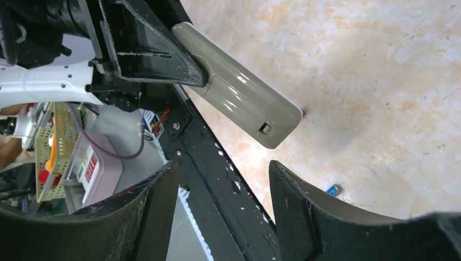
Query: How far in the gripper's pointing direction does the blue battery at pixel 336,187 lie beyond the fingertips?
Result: 4.3 centimetres
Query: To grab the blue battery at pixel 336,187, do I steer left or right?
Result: Right
